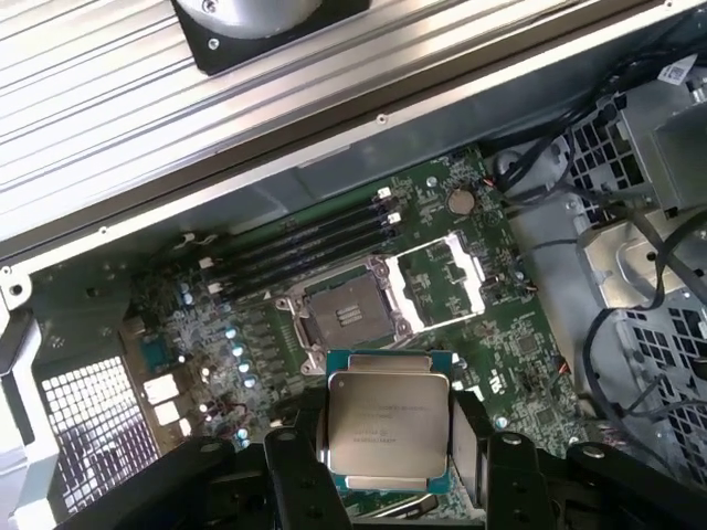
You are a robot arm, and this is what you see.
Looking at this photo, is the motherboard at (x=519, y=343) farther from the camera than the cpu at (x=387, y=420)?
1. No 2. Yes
2

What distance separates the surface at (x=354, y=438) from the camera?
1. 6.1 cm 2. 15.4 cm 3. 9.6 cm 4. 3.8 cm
2

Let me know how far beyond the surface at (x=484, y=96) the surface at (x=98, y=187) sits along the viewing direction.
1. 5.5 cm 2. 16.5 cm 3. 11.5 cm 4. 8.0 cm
2

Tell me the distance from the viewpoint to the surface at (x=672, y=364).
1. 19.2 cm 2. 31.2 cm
2

